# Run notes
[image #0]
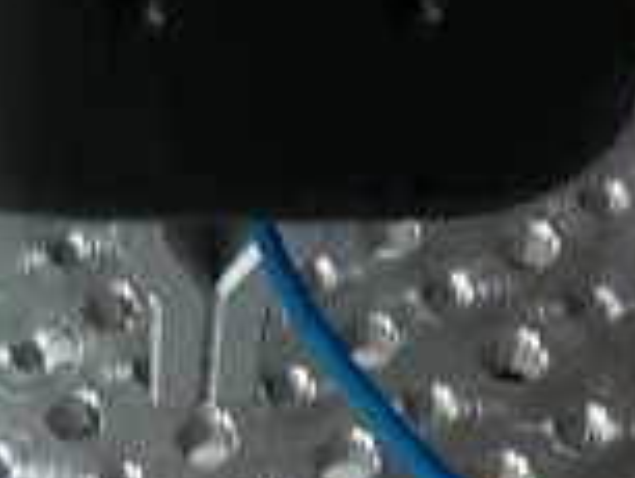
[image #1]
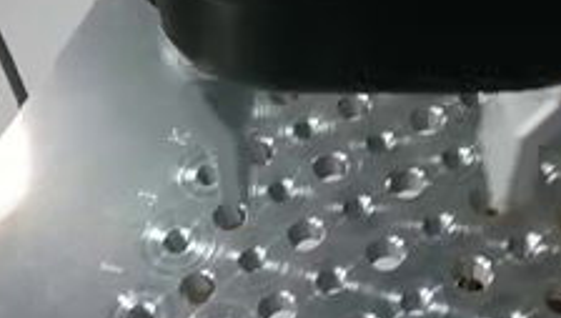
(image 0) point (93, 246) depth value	20 cm.
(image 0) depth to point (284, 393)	18 cm.
